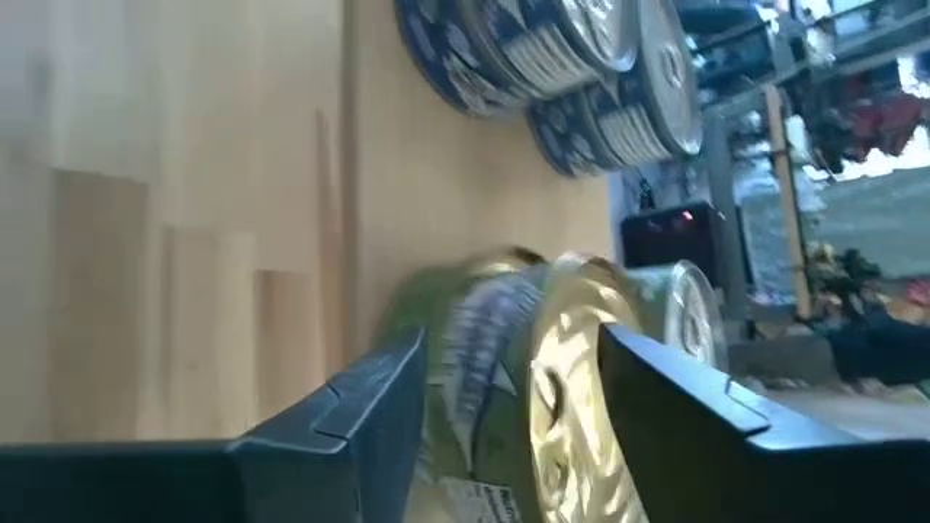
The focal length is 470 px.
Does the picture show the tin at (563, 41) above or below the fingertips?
above
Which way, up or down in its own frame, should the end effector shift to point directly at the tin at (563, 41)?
up
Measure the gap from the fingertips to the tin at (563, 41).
112 millimeters
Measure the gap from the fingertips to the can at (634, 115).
163 millimeters
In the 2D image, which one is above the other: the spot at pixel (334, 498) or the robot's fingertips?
the robot's fingertips
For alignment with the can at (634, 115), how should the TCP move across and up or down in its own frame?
right by 66 millimeters, then up by 43 millimeters
